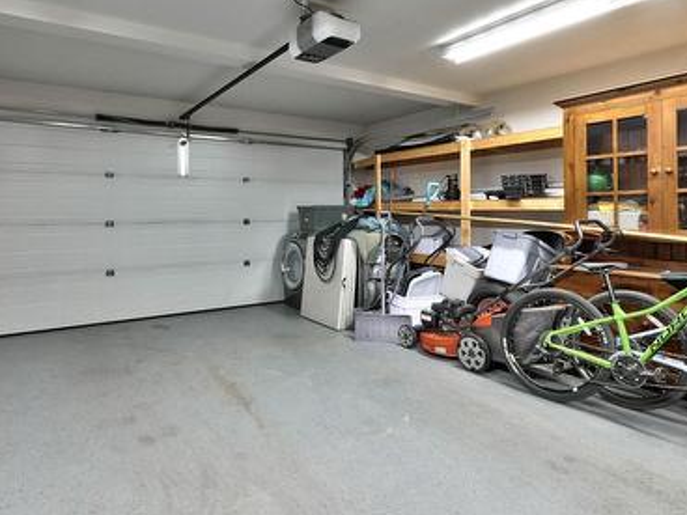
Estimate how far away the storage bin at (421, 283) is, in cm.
443.0
